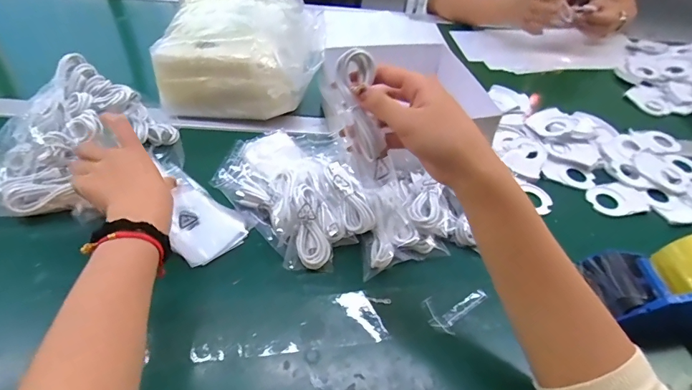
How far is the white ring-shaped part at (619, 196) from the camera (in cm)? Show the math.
Edge pixels: (589, 202), (643, 194)
Actual span ≈ 7.5 cm
Span in the image = √((643 - 589)² + (202 - 194)²) = 55 px
Focal length ≈ 400 px
Depth = focal length × actual span / span in the image = 400 × 7.5 / 55 = 54.5 cm
